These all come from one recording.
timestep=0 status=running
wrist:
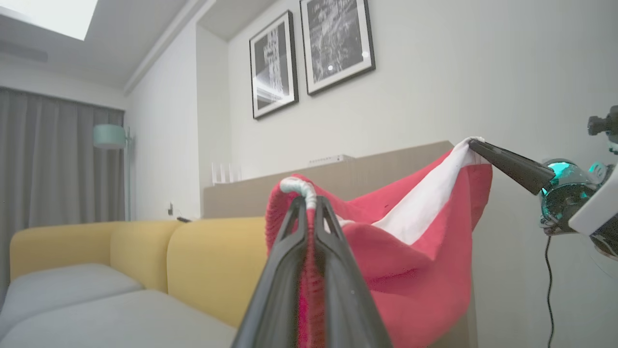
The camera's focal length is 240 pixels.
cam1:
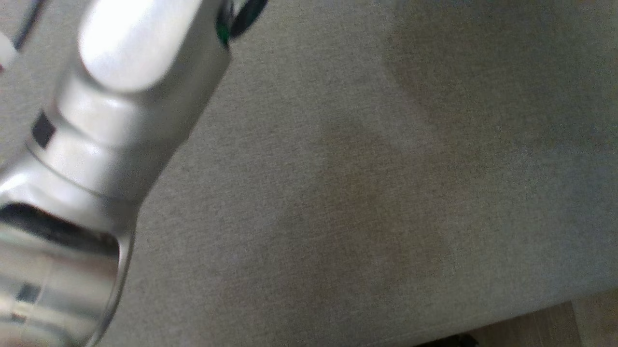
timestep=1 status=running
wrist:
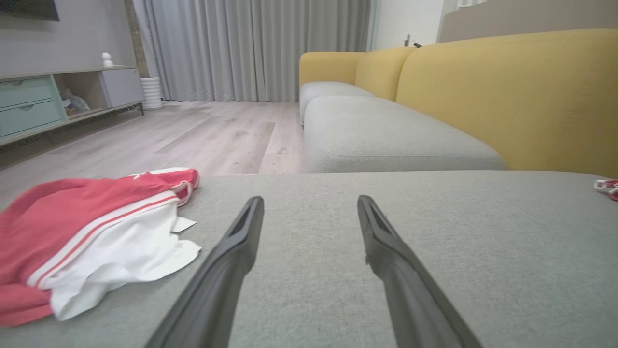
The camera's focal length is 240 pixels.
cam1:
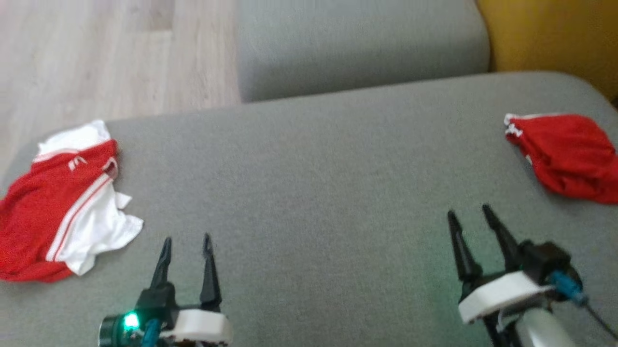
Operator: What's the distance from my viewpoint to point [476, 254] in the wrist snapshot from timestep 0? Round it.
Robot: Depth: 0.9 m.
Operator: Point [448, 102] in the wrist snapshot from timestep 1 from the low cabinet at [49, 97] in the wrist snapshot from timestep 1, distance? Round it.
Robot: It's about 2.4 m.
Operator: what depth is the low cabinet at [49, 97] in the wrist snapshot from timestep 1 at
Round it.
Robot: Looks like 1.5 m.
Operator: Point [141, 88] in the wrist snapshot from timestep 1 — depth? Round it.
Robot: It's 2.4 m away.
